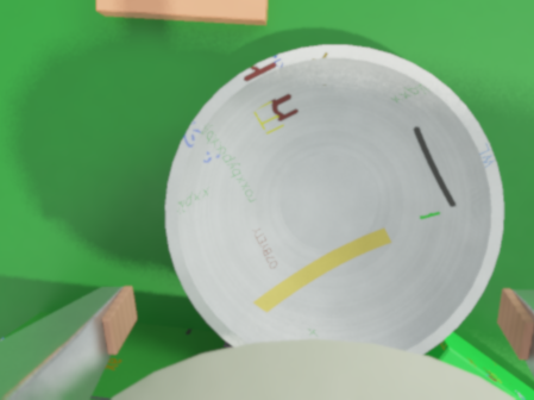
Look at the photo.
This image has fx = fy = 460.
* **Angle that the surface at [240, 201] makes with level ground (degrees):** 35 degrees
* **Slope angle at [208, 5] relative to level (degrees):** 0 degrees
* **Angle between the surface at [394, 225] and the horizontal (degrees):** 31 degrees
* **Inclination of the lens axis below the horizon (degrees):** 80 degrees
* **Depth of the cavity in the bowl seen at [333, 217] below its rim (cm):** 3.6 cm
